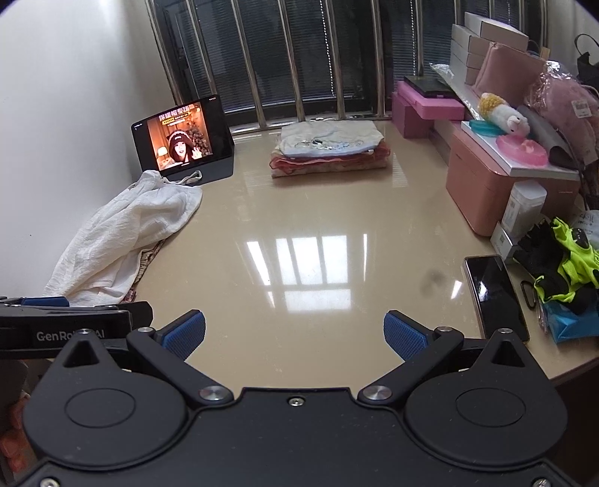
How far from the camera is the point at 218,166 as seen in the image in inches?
28.89

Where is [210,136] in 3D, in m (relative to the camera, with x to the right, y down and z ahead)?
(-0.239, -0.305, 0.731)

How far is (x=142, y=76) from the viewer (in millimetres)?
741

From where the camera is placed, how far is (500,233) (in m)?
0.368

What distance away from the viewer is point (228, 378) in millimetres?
326

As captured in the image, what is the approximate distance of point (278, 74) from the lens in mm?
780

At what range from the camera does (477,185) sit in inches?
15.18

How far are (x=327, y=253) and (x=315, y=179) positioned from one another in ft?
0.746

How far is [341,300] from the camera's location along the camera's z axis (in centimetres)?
38.6

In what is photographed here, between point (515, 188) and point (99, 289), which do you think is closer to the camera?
point (515, 188)

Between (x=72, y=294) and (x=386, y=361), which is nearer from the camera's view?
(x=386, y=361)

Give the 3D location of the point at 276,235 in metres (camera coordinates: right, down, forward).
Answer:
(-0.031, -0.014, 0.501)

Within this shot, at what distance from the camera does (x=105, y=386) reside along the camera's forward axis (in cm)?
4.7

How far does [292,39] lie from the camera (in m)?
0.707

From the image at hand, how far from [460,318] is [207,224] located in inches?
19.44

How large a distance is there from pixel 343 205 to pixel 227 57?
2.178 ft

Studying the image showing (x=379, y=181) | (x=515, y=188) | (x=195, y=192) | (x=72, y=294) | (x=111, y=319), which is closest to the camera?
(x=111, y=319)

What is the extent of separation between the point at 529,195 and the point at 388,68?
0.651 metres

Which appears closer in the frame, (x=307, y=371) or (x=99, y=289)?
(x=307, y=371)

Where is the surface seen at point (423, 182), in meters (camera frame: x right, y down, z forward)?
(0.279, -0.130, 0.546)

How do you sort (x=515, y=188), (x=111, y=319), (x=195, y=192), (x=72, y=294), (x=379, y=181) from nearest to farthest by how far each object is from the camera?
(x=111, y=319)
(x=515, y=188)
(x=72, y=294)
(x=379, y=181)
(x=195, y=192)

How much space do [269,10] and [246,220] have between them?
0.666m

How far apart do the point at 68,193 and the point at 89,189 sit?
7.8 centimetres
